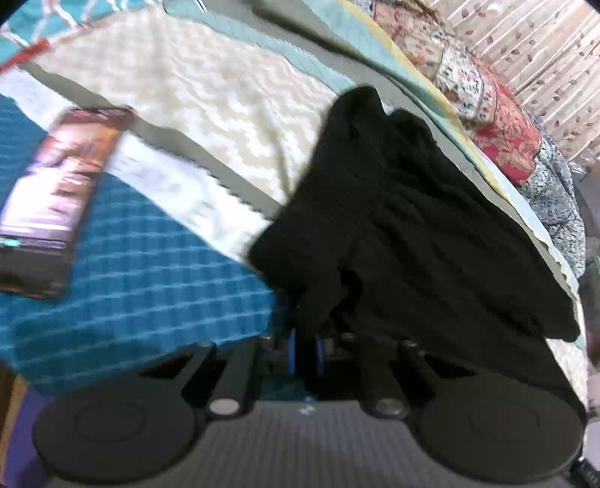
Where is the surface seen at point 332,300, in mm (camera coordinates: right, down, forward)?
(14, 23, 153)

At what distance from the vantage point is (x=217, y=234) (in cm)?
15.9

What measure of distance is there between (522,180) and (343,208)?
696 mm

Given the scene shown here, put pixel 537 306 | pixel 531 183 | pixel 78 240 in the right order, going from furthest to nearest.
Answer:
1. pixel 531 183
2. pixel 537 306
3. pixel 78 240

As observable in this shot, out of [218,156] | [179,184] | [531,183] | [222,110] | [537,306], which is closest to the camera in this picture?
[179,184]

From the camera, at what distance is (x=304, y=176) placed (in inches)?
8.32

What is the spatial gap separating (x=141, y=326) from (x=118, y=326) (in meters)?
0.012

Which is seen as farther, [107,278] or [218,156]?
[218,156]

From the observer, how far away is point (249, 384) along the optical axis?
2.70 inches

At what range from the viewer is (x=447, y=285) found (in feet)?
0.720

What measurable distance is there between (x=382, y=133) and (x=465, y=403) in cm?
28.9

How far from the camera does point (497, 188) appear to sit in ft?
1.648

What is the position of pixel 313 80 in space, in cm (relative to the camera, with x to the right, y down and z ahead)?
(0.9, -24.3, 32.9)

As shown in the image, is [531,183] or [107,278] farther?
[531,183]

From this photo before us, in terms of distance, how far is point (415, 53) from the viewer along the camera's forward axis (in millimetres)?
452

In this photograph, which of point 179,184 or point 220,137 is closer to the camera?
point 179,184

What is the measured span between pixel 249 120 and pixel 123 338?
0.638 ft

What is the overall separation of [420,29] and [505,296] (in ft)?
2.172

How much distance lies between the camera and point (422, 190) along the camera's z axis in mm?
290

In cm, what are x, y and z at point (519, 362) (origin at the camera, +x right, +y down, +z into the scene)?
(26.2, 13.0, 25.4)

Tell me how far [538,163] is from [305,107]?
2.364ft

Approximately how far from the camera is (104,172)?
0.140m

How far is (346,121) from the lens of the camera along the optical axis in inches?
10.16
